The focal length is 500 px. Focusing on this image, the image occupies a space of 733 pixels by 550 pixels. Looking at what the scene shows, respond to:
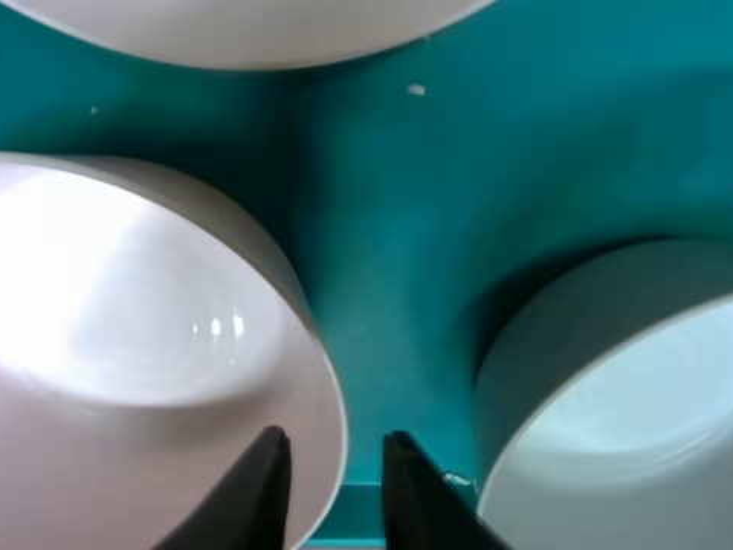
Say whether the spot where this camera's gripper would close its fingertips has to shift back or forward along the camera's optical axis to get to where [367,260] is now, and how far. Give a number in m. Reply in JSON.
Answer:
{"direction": "forward", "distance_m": 0.044}

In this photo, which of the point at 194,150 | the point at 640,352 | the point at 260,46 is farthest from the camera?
the point at 640,352

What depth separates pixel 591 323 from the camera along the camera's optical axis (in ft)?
0.364

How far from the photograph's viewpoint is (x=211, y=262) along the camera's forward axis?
12.4 cm

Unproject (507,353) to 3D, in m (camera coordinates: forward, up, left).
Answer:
(0.135, -0.021, -0.038)

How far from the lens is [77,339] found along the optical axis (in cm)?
13.2

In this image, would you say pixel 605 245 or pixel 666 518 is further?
pixel 666 518

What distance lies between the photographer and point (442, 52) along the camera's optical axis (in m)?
0.116

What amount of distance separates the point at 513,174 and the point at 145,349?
0.360 ft

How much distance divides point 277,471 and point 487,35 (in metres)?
0.103

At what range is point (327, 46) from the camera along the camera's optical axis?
96 mm

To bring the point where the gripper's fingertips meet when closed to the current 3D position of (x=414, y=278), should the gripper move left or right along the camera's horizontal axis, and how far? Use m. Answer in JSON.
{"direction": "right", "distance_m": 0.020}

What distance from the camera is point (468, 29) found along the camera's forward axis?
0.115 metres

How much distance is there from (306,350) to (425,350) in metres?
0.042

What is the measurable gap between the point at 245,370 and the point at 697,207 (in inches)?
5.14

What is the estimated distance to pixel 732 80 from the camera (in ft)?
0.406

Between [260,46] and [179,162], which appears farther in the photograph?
[179,162]

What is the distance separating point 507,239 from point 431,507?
0.089 meters

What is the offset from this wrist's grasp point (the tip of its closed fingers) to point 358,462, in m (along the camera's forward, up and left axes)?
(0.078, -0.031, -0.004)

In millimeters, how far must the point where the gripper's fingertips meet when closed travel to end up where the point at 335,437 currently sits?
21

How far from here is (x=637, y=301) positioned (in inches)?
4.23

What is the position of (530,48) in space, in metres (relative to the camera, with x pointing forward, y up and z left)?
(0.117, 0.053, -0.038)

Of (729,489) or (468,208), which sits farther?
(729,489)

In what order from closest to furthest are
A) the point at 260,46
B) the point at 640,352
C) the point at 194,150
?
the point at 260,46
the point at 194,150
the point at 640,352

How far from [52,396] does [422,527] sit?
123 mm

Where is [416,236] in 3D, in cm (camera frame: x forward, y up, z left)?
(13.6, 1.1, -1.3)

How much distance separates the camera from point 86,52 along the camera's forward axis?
0.111 m
